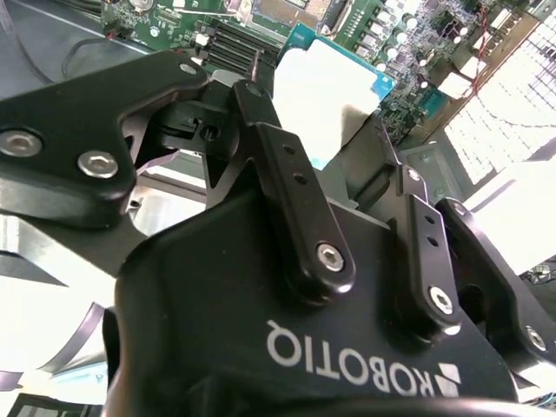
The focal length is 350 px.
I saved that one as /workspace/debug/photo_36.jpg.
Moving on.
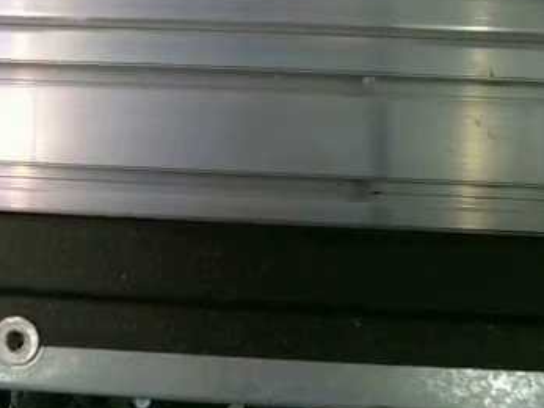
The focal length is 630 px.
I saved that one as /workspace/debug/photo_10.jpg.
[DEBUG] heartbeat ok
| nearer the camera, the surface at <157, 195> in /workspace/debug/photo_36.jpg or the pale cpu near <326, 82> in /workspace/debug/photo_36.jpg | pale cpu near <326, 82> in /workspace/debug/photo_36.jpg |
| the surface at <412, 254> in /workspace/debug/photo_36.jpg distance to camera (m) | 0.076 |
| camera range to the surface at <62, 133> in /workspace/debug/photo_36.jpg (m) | 0.064 |
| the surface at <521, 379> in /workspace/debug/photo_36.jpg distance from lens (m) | 0.079 |
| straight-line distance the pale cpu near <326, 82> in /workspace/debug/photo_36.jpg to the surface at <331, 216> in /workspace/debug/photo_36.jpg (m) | 0.088 |
